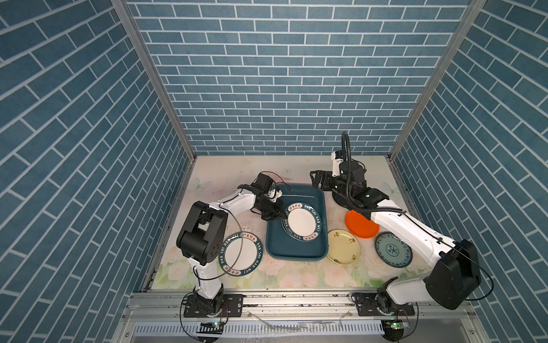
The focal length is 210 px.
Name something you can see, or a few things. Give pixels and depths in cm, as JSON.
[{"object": "cream yellow floral plate", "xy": [344, 247], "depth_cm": 89.0}]
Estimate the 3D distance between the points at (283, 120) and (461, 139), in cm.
75.6
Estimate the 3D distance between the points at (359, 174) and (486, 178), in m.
0.45
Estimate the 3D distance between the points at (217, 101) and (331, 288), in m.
0.96
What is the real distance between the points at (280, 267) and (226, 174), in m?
0.58
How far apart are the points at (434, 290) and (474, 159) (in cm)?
53.6
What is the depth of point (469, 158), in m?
0.75
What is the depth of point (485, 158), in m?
0.70
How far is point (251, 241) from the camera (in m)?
0.91
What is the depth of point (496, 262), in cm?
65.7
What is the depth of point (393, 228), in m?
0.53
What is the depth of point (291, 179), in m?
1.14
